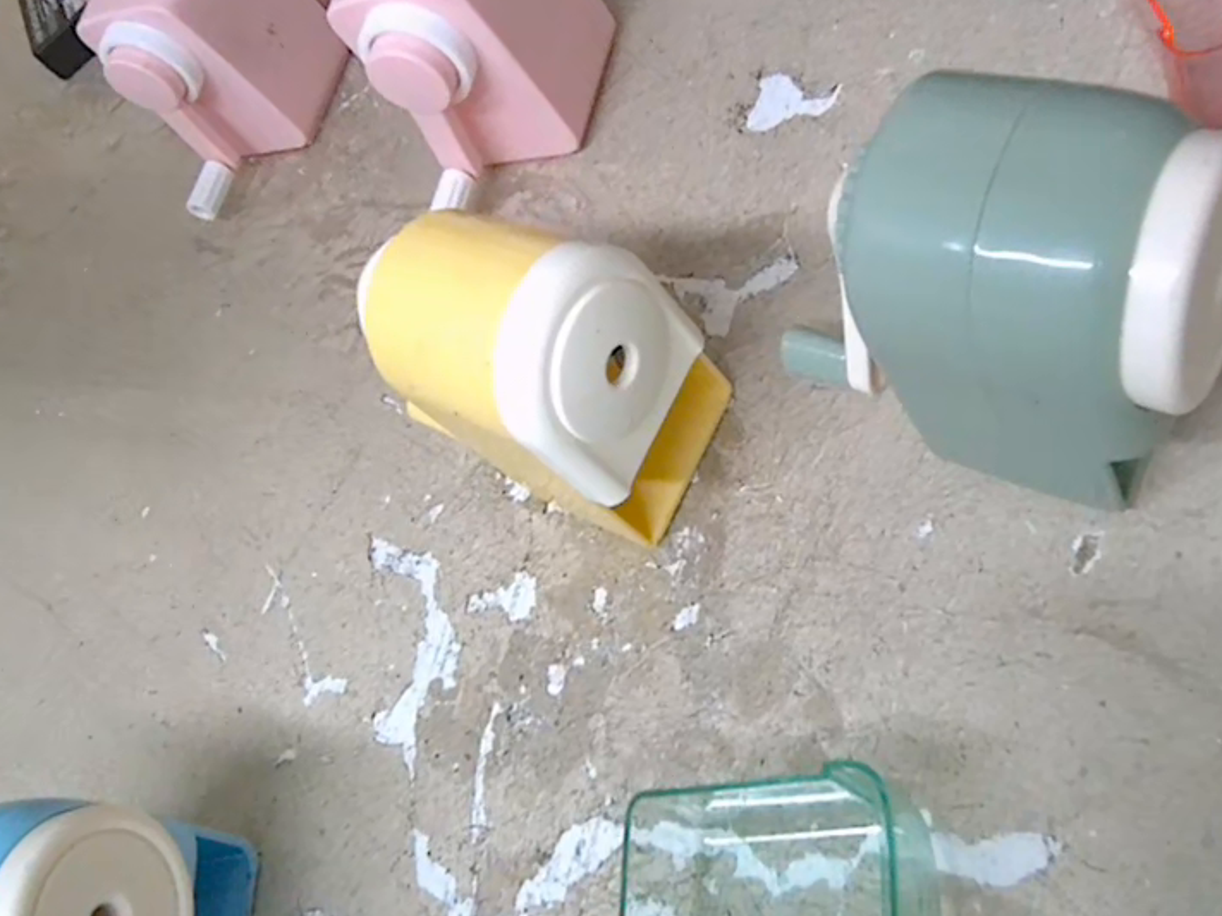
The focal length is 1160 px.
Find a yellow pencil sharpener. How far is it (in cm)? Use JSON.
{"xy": [538, 349], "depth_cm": 24.5}
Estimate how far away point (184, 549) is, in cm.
39.4
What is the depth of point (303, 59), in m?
0.457
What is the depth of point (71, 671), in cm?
39.1
